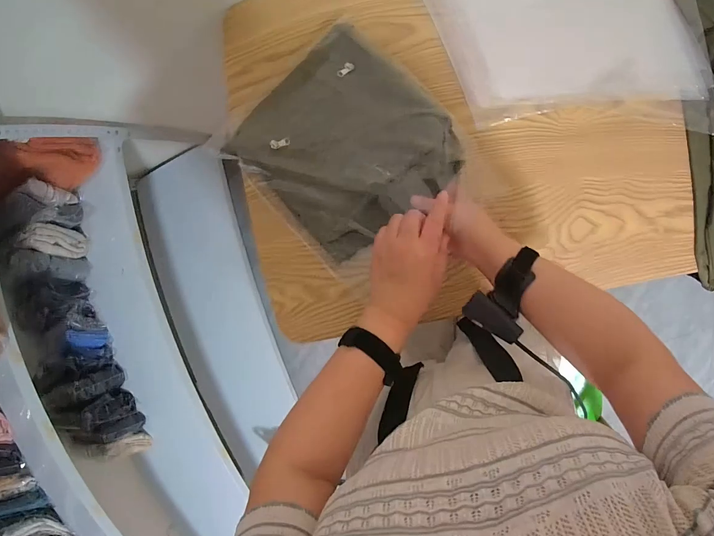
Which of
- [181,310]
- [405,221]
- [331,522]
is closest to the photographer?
[331,522]

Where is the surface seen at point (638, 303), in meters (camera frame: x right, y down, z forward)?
(1.009, 0.103, 1.078)

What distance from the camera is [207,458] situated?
809mm

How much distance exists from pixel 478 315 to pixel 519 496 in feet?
0.785

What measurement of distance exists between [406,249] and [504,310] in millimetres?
125

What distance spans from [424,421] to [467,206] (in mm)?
239

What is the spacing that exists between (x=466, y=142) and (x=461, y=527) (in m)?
0.434

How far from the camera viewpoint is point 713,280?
42.5 cm

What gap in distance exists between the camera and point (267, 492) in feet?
0.914

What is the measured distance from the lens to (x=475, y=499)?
186 mm

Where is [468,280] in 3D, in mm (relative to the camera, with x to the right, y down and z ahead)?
(154, 16, 509)

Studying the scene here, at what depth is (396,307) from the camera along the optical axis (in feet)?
1.254

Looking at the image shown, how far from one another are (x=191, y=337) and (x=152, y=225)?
1.426ft

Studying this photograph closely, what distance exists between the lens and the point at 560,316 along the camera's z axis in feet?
1.068

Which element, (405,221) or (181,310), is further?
(181,310)

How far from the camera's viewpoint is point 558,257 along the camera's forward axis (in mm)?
486

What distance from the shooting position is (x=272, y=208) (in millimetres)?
521

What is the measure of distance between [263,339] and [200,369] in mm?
342

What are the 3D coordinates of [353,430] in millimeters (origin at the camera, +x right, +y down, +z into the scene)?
(-6, 156, 342)

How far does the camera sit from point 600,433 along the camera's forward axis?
19.8 centimetres

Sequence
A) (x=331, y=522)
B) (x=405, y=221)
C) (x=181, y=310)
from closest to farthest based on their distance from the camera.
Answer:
(x=331, y=522) < (x=405, y=221) < (x=181, y=310)

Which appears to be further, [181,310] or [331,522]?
[181,310]
